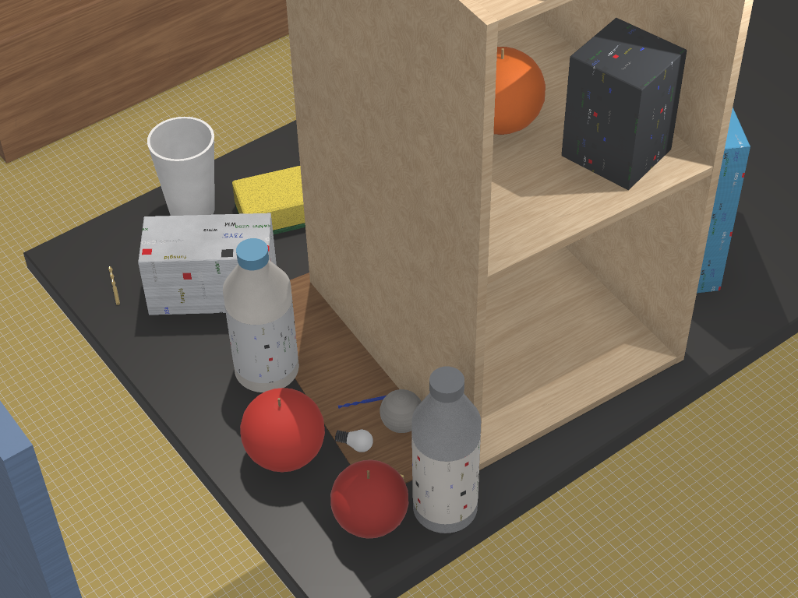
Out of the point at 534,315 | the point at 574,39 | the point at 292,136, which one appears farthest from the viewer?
the point at 292,136

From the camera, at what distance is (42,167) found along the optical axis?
291.8 cm

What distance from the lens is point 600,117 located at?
50.49 inches

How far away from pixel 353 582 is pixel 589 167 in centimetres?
43.2

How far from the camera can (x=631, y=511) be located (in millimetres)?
2357

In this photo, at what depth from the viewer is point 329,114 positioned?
4.504ft

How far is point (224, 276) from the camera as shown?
1.549 meters

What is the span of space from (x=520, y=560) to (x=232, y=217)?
94.6cm

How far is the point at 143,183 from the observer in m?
2.884

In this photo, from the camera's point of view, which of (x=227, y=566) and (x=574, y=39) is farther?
(x=227, y=566)

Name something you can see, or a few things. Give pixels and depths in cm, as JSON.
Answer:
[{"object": "bottle", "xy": [260, 320], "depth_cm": 143.7}, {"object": "cup", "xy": [186, 174], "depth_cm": 161.6}]

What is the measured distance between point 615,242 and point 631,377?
0.140 metres

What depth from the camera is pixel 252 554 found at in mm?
2313

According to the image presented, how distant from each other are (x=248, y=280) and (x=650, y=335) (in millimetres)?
425

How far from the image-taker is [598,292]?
5.218 feet

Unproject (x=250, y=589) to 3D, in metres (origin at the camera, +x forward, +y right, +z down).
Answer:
(2.271, -0.225, 0.441)

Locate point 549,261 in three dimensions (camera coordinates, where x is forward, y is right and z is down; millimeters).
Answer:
(1622, 163, -41)
